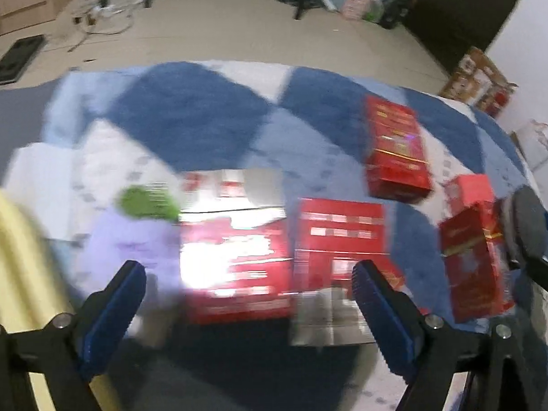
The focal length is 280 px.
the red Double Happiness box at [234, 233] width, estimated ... 5.5 cm
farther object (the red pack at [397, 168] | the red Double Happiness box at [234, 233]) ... the red pack
